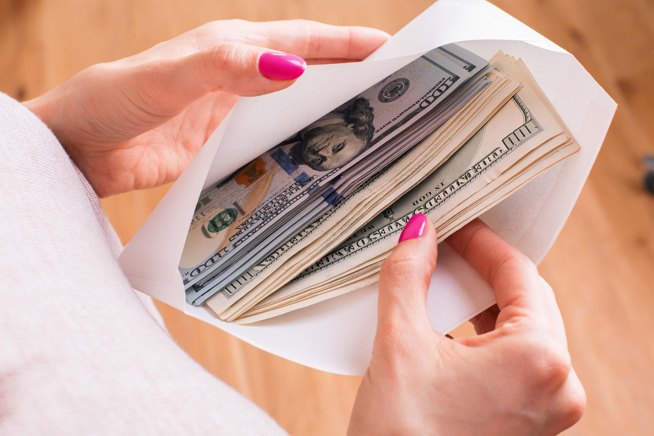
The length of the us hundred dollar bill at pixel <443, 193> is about 5.9 inches.
